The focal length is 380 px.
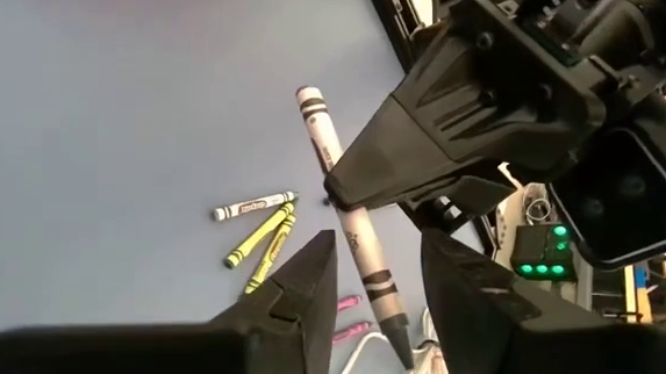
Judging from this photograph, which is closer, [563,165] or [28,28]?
[563,165]

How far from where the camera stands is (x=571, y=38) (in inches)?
4.56

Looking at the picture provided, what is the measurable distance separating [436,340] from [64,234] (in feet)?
1.307

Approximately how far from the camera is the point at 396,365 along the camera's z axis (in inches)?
17.17

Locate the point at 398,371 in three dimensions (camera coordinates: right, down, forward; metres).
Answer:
(0.075, 0.213, 0.436)

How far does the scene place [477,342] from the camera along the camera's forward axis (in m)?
0.072

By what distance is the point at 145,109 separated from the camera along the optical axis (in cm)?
25.6

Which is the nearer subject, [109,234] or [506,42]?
[506,42]

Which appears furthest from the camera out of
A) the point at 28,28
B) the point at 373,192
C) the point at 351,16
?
the point at 351,16

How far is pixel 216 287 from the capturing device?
0.915 feet

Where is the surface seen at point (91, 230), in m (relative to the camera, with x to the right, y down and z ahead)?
(-0.143, 0.026, 0.223)

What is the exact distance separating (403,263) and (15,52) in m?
0.409

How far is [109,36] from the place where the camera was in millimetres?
244

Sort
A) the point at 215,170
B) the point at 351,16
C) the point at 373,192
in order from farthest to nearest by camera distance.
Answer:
1. the point at 351,16
2. the point at 215,170
3. the point at 373,192

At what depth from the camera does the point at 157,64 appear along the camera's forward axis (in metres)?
0.266

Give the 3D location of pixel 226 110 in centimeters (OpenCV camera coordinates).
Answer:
(-8.6, -6.1, 30.4)

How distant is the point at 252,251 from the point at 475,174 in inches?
8.37

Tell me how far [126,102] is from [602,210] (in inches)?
10.63

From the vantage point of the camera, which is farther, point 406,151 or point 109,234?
point 109,234

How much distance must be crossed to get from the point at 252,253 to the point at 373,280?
0.723ft

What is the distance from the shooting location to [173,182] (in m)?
0.264

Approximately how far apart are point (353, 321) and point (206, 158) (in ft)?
0.731

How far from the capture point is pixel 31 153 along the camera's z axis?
8.13 inches
